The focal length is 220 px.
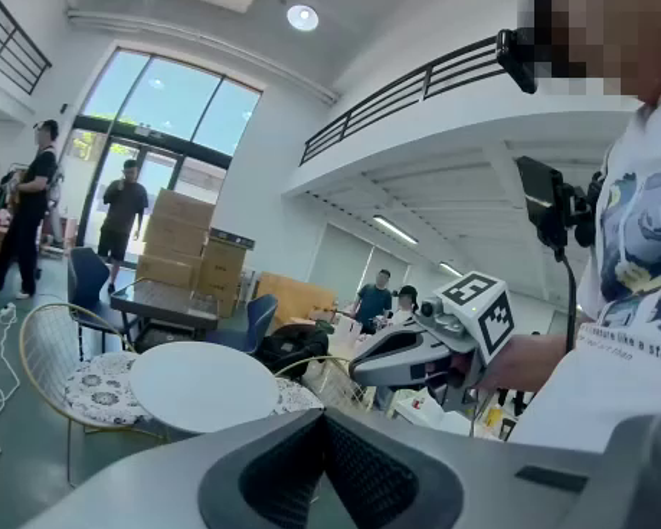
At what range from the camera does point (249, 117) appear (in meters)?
3.60

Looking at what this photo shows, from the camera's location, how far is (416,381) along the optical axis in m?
0.22

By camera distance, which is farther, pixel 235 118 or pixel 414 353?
pixel 235 118

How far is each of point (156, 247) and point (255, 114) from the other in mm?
2953

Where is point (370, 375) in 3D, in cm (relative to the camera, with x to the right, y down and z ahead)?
(4.8, 12.5, 22.5)

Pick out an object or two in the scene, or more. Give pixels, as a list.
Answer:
- table (209, 387)

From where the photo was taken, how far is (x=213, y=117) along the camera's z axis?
3292 millimetres

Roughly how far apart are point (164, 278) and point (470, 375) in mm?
2976

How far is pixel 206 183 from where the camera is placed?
361.8 cm

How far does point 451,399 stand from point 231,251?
10.382 feet

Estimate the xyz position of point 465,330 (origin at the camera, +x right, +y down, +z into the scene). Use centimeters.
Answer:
(16.2, 7.3, 22.9)

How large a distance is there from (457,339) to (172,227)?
306.7 centimetres

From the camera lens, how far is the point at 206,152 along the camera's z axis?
3.40 meters

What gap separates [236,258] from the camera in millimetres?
3018

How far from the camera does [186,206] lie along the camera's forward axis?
7.999 feet

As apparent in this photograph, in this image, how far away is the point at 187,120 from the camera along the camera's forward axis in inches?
120.43

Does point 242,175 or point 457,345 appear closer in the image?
point 457,345
